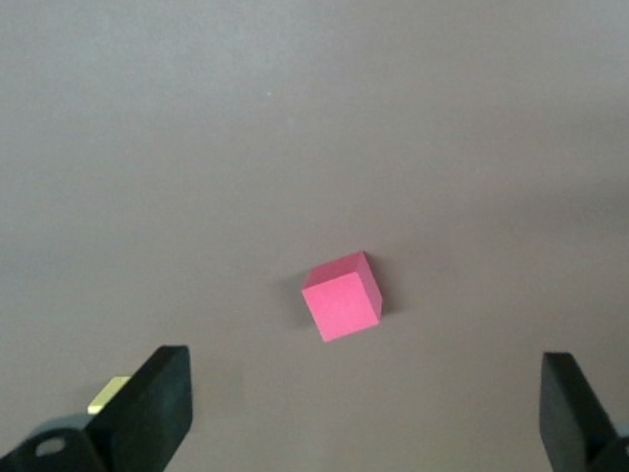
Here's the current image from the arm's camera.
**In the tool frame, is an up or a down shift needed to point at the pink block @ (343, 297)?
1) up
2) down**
2

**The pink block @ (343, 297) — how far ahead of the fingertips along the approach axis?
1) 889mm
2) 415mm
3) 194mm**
2

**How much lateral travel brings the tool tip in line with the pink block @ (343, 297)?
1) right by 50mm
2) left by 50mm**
2

